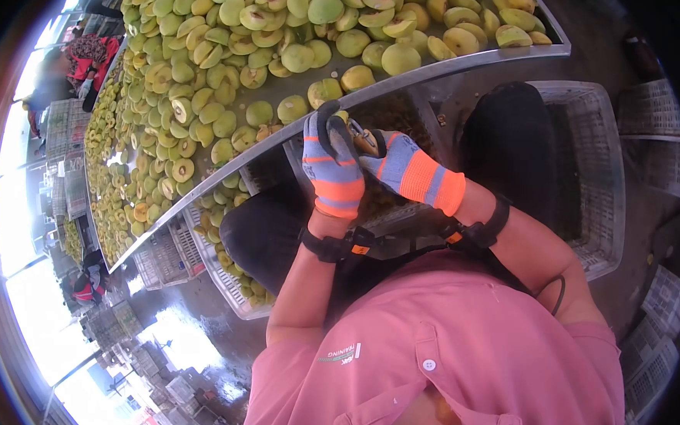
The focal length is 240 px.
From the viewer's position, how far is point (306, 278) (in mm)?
329

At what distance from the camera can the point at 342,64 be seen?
36.1cm

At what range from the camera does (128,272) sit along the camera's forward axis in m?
2.023

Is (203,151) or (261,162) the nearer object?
(203,151)

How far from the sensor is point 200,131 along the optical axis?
1.443 ft

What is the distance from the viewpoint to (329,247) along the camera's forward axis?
0.315 m

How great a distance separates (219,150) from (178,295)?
1695 mm

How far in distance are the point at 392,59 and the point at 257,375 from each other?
0.490 metres

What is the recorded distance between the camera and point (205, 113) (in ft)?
1.382

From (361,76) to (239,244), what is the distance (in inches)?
13.26

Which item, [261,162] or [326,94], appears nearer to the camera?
[326,94]

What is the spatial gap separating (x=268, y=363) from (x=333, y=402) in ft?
0.436

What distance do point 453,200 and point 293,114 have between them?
296 millimetres

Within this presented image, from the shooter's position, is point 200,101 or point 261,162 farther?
point 261,162

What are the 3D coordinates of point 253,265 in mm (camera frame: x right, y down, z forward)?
(-149, 89, 379)

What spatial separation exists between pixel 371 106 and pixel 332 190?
1.645 ft

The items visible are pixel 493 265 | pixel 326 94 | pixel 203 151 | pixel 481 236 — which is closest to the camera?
pixel 481 236

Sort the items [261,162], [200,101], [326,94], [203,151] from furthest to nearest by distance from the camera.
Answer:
1. [261,162]
2. [203,151]
3. [200,101]
4. [326,94]

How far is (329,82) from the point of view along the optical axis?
0.351 m

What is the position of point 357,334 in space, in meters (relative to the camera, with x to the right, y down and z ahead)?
(0.018, 0.126, 0.223)

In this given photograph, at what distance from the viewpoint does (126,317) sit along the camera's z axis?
223.2 centimetres

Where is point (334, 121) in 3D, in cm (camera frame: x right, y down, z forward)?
(-0.6, -10.3, 25.5)

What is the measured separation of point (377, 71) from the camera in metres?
0.339
